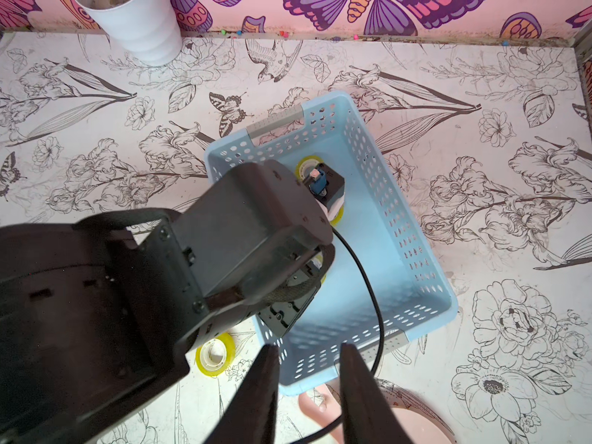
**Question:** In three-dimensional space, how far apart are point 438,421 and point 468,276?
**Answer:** roughly 0.175 m

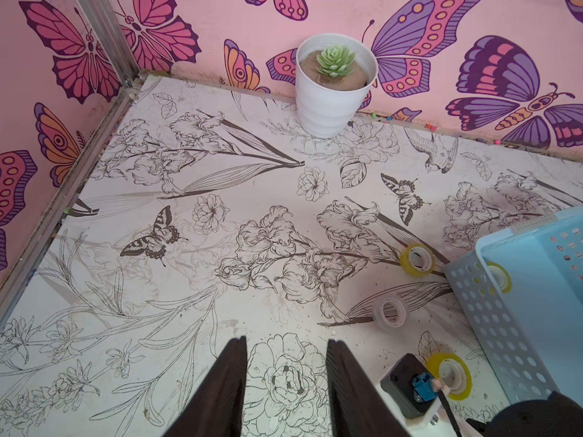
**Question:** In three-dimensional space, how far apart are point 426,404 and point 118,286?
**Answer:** roughly 0.377 m

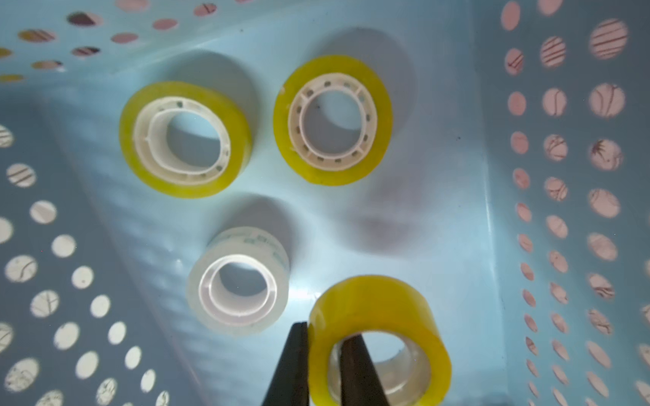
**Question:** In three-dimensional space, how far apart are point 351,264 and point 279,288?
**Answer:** roughly 0.040 m

